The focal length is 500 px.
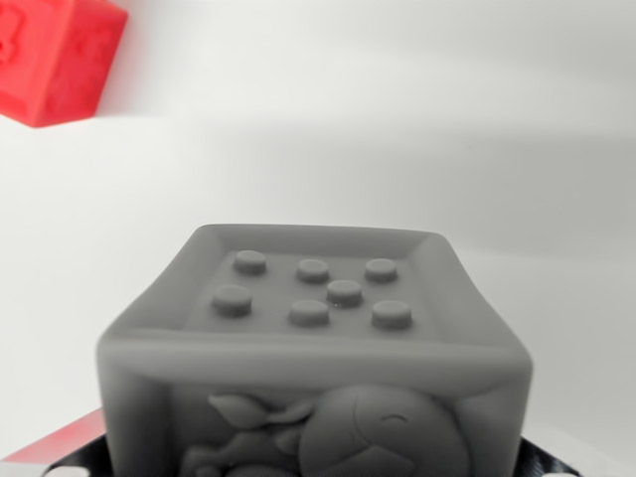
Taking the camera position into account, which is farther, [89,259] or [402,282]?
[89,259]

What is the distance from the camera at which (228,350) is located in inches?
2.85

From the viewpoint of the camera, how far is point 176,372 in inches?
2.85

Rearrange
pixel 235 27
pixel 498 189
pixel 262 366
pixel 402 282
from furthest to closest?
1. pixel 498 189
2. pixel 235 27
3. pixel 402 282
4. pixel 262 366

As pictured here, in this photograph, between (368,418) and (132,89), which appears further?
(132,89)

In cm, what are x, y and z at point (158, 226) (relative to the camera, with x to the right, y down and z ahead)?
(-8.7, -0.7, 26.2)

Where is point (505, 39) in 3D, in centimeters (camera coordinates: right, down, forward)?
(8.4, -9.4, 23.7)

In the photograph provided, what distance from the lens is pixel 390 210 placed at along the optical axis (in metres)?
0.260

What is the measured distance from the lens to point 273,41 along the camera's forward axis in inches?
9.33

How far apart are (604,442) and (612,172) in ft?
0.526

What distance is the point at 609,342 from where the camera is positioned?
28.0 centimetres

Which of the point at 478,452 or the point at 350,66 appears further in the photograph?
the point at 350,66

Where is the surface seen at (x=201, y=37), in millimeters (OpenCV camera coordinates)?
(-58, -95, 237)

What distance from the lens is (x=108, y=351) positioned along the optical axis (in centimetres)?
7.1

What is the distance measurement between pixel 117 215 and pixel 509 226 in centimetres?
20.2

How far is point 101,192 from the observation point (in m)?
0.256

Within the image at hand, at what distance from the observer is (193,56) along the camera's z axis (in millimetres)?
239

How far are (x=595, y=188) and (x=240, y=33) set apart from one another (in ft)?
0.625

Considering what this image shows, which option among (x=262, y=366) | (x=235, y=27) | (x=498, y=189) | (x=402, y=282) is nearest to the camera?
(x=262, y=366)

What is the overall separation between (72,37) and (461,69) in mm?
168

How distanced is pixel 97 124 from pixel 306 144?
10.2 centimetres

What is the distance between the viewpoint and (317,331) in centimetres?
7.8

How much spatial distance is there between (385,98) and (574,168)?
0.102 meters
